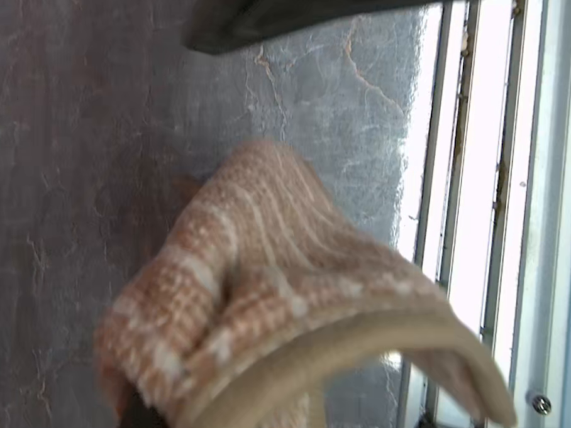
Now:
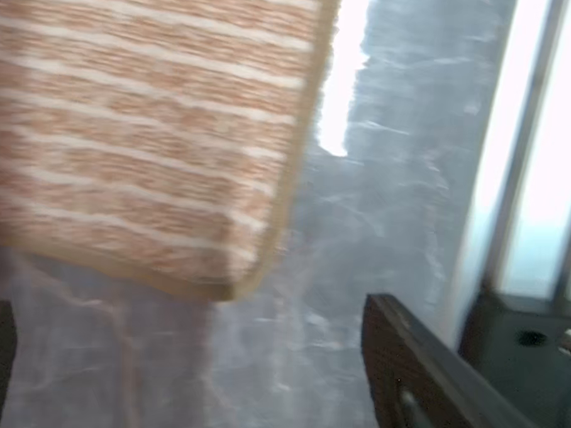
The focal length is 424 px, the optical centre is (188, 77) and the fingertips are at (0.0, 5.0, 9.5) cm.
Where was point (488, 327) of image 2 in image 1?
out of view
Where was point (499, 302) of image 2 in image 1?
[434, 427]
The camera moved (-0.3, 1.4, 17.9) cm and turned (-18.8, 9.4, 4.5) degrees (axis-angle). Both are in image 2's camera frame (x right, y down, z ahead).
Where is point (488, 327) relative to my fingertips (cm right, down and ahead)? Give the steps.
Match in image 1: out of view, so can't triangulate
Estimated depth ≈ 16.3 cm
Right of the camera ≈ 11.6 cm
Down from the camera ≈ 9.0 cm
Offset = (right, down, depth) − fingertips = (11.6, 9.0, 16.3) − (0.0, 5.0, 9.5) = (11.6, 4.0, 6.8) cm
Would the fingertips close on that exact spot? no
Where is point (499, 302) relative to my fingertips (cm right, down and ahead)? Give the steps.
Match in image 1: (434, 427)
Lens distortion: small
Corrected for the turn = (434, 427) rotated by (18.8, -9.4, -4.5) degrees = (332, 210)
Parallax in x = 332 − 499 = -167 px
Pixels from centre = 332 − 188 = 144 px
Depth = (focal length × move right − pixels from centre × move ahead) / parallax = (424 × (-0.3) − 144 × 17.9) / (-167) = (-127.2 − 2577.6) / (-167) = -2704.8 / (-167) = 16.2 cm
Right of the camera ≈ 11.9 cm
Down from the camera ≈ 8.1 cm
Offset = (right, down, depth) − fingertips = (11.9, 8.1, 16.2) − (0.0, 5.0, 9.5) = (11.9, 3.1, 6.7) cm
Would the fingertips close on that exact spot? no
